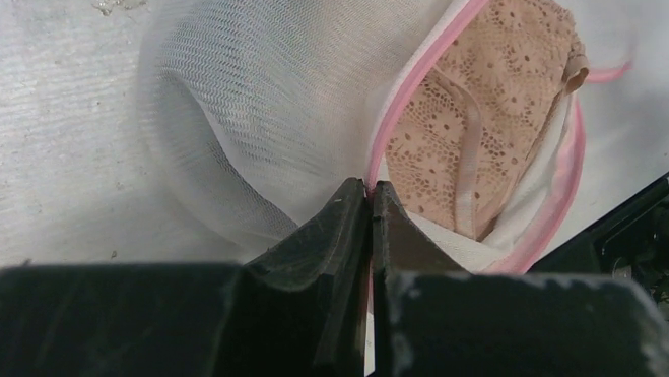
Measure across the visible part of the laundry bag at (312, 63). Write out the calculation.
Real span: about 20.0 cm
Opposite edges: (142, 43), (575, 94)
Apparent span = sqrt((575 - 142)^2 + (94 - 43)^2) = 436 px
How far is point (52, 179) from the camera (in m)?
0.179
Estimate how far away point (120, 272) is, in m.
0.033
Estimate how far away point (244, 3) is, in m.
0.161
